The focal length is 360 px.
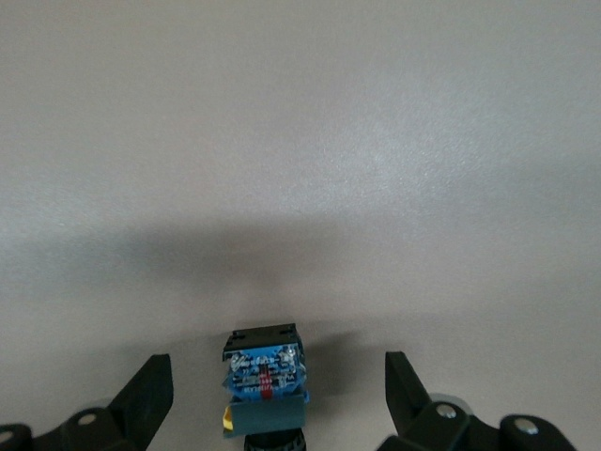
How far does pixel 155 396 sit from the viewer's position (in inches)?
5.22

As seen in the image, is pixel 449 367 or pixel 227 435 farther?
pixel 449 367

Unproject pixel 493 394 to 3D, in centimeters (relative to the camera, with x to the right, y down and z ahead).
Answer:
(9.8, 8.6, 18.5)

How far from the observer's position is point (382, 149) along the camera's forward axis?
0.179 m

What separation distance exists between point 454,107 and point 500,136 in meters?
0.027

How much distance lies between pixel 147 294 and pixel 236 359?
61 millimetres

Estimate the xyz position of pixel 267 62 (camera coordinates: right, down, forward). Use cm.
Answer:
(-1.7, -8.0, 17.7)

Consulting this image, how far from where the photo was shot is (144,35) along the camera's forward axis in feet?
0.577

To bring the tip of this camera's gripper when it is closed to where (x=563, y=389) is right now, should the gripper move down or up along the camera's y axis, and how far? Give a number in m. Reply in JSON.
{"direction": "down", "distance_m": 0.024}

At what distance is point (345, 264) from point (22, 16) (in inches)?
7.81

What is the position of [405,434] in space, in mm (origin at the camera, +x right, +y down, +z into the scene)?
(26, 53, 93)

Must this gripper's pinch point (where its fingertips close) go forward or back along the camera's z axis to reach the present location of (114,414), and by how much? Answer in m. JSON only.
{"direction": "back", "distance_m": 0.052}

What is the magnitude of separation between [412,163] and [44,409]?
0.224 m

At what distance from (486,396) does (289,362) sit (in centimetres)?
10.9

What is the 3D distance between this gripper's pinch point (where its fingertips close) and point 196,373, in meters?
0.050

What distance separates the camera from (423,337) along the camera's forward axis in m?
0.184

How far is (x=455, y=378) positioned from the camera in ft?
0.605

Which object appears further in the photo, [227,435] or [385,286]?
[385,286]

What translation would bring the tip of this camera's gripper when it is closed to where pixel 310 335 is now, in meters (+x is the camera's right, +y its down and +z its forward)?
(0.015, -0.005, 0.019)

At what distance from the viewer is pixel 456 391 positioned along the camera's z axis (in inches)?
7.28

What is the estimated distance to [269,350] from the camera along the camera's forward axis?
6.06 inches

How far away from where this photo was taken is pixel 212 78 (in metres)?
0.177

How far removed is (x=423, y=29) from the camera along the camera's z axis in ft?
0.578

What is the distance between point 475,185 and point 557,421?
129 millimetres
